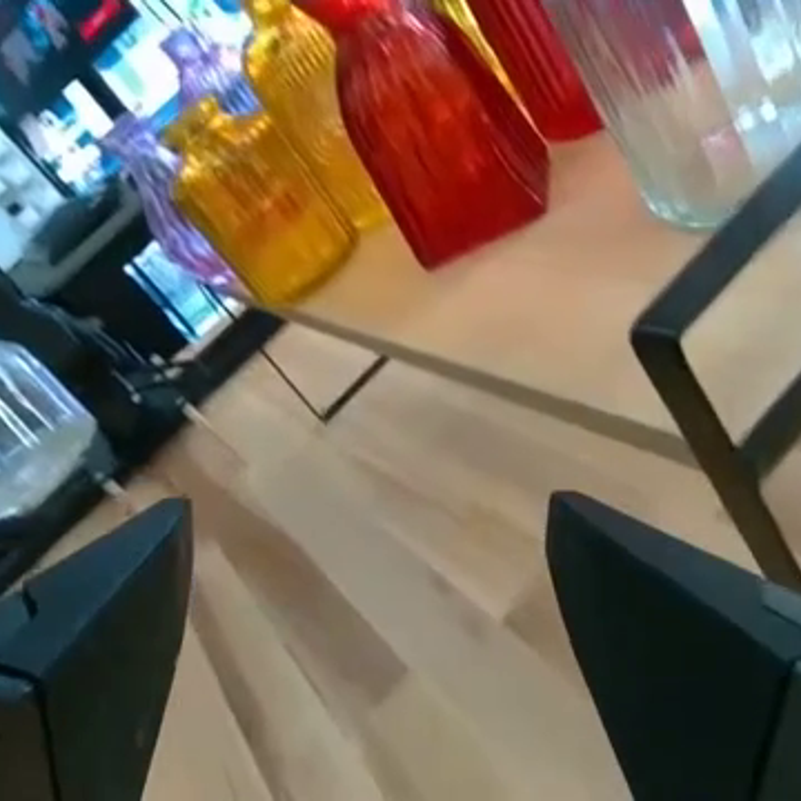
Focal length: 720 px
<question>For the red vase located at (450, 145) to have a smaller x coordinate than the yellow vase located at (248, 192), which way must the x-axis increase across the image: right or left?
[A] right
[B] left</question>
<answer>B</answer>
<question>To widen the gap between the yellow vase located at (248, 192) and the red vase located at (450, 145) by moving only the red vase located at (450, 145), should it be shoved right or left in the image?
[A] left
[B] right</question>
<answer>B</answer>
